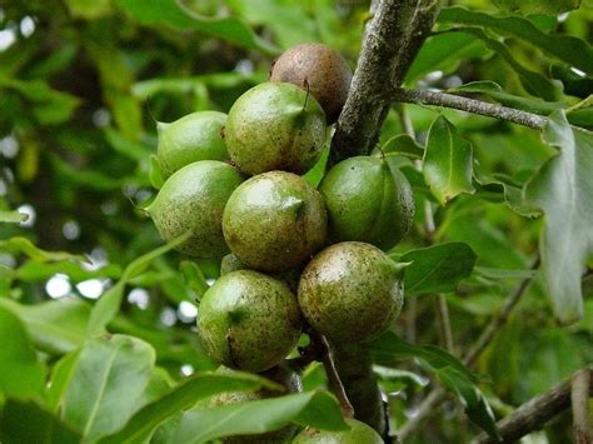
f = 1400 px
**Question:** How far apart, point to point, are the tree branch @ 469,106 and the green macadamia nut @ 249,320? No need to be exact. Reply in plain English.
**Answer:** I'd say 9 cm.

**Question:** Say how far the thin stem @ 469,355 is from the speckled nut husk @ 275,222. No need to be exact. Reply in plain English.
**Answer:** Just about 26 cm.

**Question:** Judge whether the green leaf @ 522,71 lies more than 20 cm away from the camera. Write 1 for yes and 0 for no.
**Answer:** 1

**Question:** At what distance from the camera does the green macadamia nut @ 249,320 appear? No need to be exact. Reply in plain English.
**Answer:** That's 38 cm.

